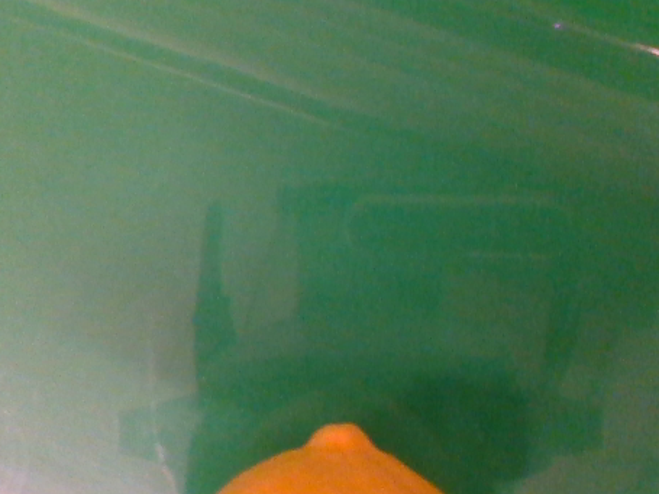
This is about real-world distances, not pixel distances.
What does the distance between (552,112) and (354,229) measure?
43 millimetres

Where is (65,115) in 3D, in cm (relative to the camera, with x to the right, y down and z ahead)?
(-5.0, -2.5, 17.0)

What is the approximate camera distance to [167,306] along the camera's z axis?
0.17 m

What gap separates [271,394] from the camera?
0.555 feet

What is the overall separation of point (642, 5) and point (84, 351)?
124mm

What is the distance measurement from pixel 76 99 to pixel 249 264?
1.79 inches

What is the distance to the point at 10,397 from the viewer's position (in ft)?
0.56

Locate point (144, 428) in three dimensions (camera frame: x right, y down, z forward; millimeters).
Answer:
(-36, 35, 170)

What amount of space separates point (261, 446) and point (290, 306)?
0.03 metres

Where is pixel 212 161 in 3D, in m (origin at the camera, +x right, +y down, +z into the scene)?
(-0.022, -0.016, 0.169)

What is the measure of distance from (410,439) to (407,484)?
27 millimetres

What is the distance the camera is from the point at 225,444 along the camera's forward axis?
17.0 cm

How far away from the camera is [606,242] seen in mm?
167

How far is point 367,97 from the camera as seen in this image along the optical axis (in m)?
0.17

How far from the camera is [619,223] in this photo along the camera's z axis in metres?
0.17

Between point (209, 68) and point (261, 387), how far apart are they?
0.202 feet

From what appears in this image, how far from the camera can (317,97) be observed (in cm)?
16.8

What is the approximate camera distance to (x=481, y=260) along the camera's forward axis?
0.17m
